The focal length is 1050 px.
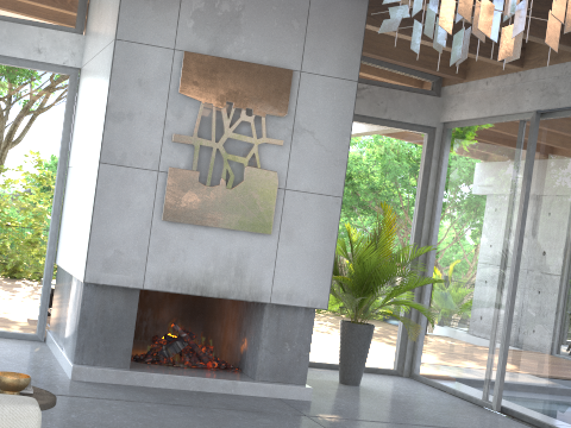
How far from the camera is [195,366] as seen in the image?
8.88 meters

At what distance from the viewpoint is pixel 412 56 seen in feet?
35.0

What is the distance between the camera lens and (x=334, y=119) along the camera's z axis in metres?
8.75

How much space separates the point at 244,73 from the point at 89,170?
1497 mm

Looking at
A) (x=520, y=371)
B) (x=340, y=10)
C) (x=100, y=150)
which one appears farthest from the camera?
(x=520, y=371)

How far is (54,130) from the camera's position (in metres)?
10.1

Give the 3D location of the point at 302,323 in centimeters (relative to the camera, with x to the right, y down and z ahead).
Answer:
(14, 92, 885)

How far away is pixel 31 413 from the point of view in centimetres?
434

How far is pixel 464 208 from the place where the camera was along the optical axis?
1069 cm

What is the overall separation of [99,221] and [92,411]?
1746mm

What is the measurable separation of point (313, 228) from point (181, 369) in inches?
63.6

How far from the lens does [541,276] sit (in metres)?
9.35

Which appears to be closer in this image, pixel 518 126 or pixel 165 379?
pixel 165 379

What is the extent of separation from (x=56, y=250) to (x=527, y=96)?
15.3 feet

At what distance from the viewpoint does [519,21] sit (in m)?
2.98

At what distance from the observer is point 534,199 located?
963 cm

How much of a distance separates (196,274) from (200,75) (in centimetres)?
158

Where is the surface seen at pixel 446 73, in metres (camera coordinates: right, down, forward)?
(1.62, -1.42, 10.80)

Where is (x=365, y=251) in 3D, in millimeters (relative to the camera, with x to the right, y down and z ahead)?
(760, 358, 10090)

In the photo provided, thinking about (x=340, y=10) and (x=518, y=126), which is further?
(x=518, y=126)

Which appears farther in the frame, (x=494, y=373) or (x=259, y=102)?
(x=494, y=373)

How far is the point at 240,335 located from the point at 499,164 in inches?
118

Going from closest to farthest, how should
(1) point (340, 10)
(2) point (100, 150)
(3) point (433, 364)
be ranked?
(2) point (100, 150) < (1) point (340, 10) < (3) point (433, 364)
